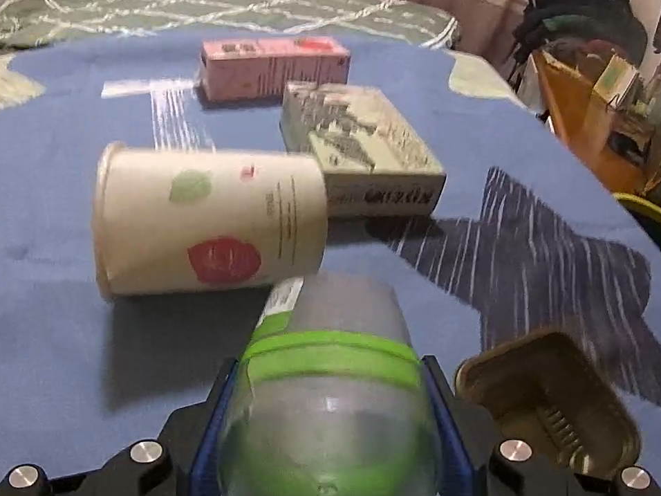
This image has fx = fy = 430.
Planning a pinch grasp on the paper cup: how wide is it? approx. 2.0in
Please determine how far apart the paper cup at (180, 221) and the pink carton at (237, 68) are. approx. 8.7in
